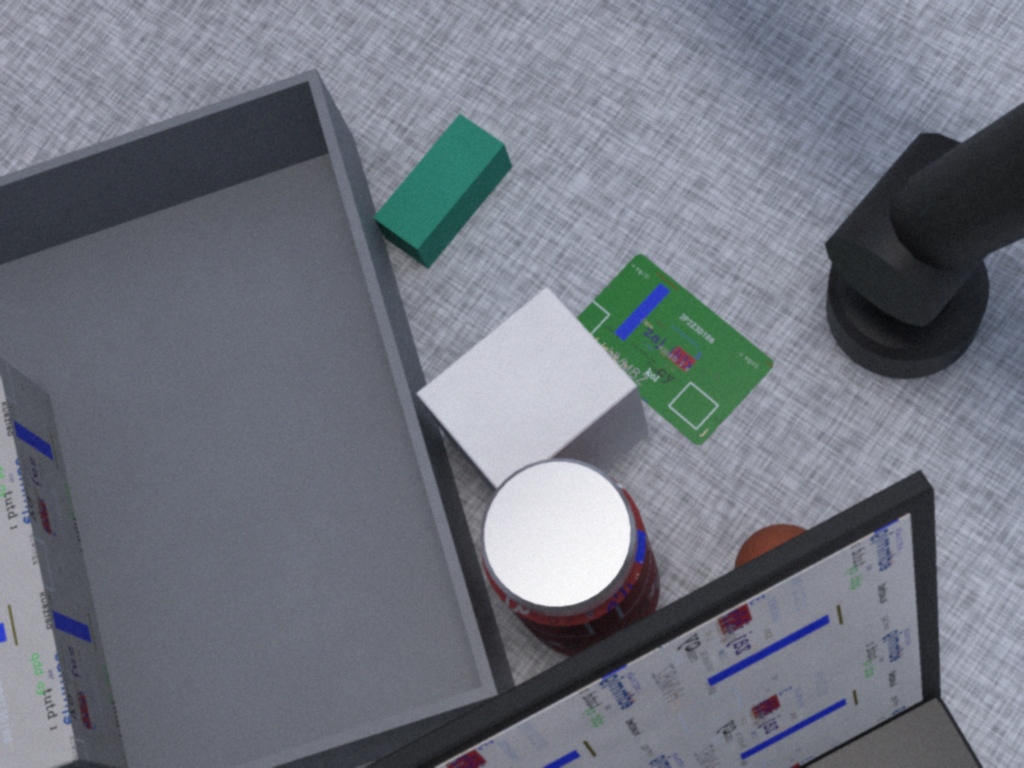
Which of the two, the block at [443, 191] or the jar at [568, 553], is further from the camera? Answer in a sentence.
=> Depth comparison of the block at [443, 191] and the jar at [568, 553]: the farther is the block.
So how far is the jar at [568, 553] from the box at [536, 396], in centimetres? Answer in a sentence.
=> The straight-line distance between the jar at [568, 553] and the box at [536, 396] is 9 cm.
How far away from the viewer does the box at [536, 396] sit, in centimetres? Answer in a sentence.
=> Along the camera's viewing axis, the box at [536, 396] is 69 cm out.
